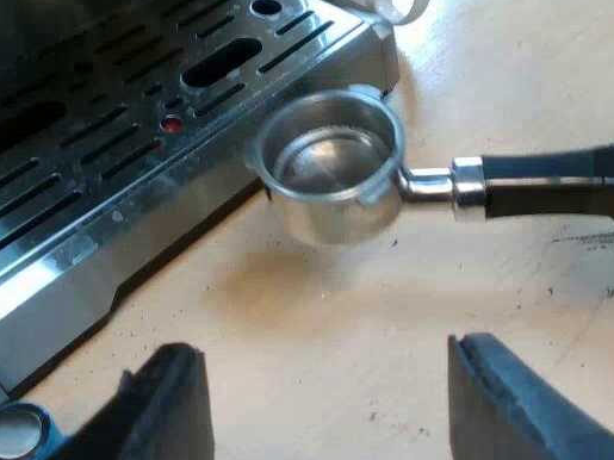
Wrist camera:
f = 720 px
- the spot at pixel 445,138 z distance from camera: 45.6 cm
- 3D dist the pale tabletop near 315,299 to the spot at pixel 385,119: 10.8 cm
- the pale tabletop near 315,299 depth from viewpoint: 37.4 cm
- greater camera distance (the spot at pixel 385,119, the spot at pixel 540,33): The spot at pixel 540,33
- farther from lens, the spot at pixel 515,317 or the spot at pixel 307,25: The spot at pixel 307,25
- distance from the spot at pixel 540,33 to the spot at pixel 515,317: 25.6 cm
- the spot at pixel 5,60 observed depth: 39.3 cm
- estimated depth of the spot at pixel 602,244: 40.6 cm
